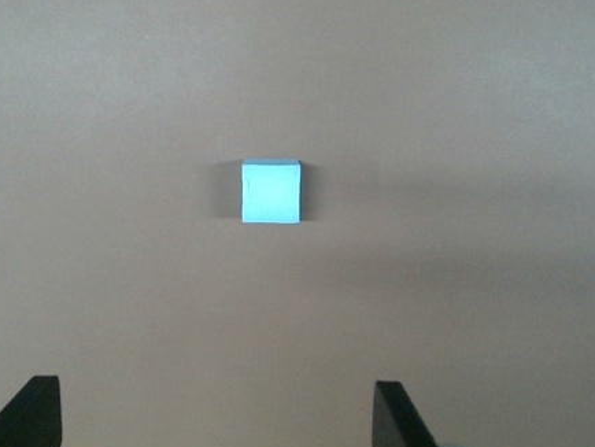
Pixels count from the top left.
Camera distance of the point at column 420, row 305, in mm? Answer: Approx. 635mm.
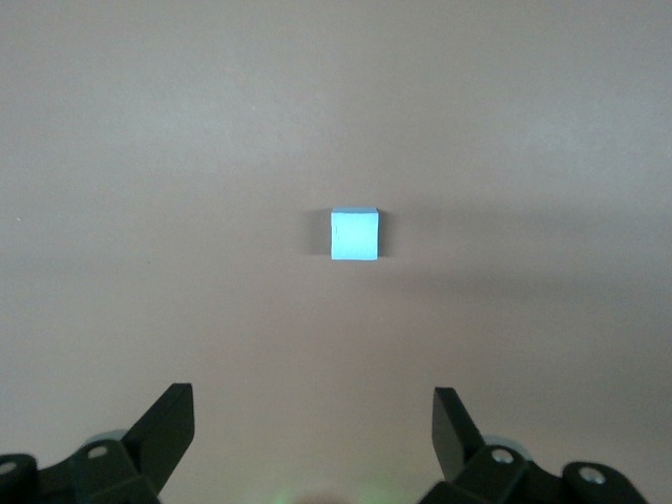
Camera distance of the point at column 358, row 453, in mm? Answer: Approx. 645mm.
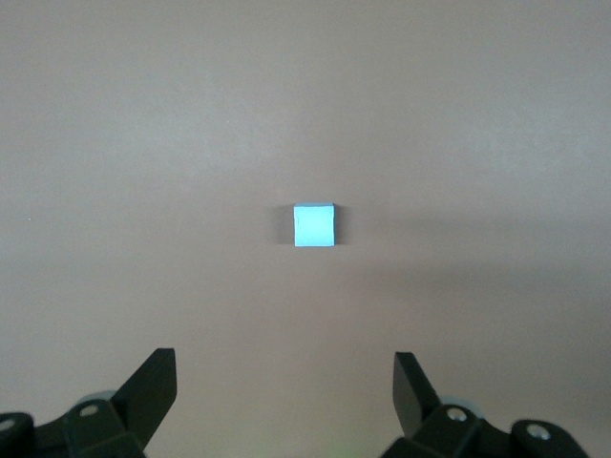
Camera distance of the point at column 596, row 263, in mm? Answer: Approx. 604mm.
